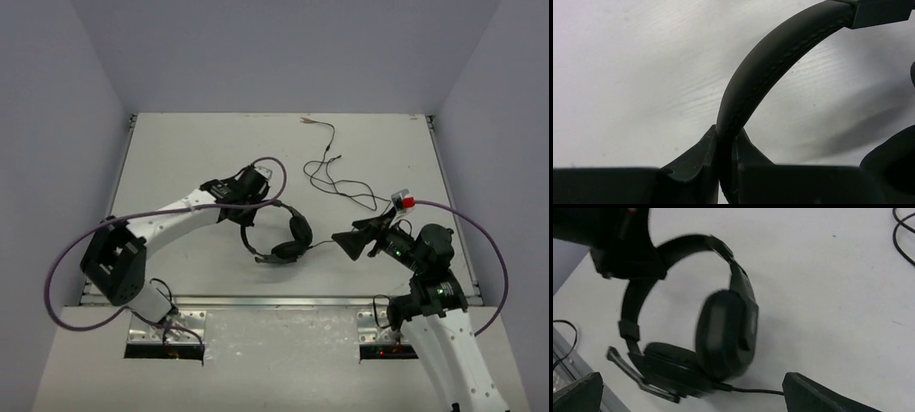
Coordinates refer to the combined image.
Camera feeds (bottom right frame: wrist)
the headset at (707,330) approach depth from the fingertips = 0.105 metres
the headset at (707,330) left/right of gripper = right
